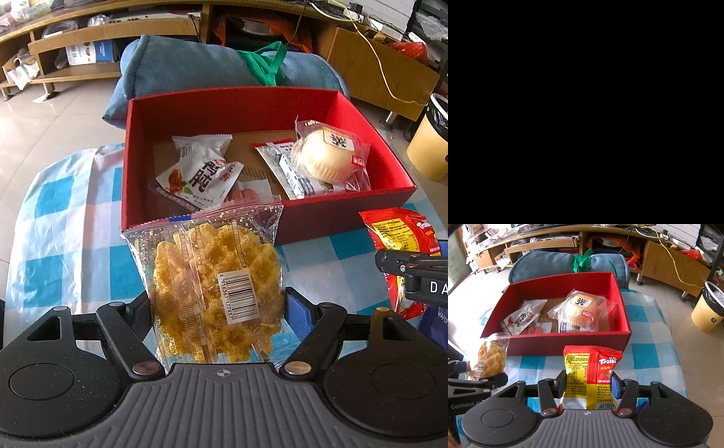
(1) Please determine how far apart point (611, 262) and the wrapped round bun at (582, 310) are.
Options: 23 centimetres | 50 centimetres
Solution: 23 centimetres
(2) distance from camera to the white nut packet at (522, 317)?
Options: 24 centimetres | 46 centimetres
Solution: 24 centimetres
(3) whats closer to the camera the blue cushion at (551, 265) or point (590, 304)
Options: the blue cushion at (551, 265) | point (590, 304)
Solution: point (590, 304)
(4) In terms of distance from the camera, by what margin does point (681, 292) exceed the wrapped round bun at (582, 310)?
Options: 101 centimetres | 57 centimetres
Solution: 57 centimetres
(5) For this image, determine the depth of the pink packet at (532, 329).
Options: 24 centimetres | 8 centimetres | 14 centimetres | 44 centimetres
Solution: 24 centimetres
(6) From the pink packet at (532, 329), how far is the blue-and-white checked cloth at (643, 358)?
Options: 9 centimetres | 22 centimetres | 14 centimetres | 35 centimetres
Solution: 22 centimetres
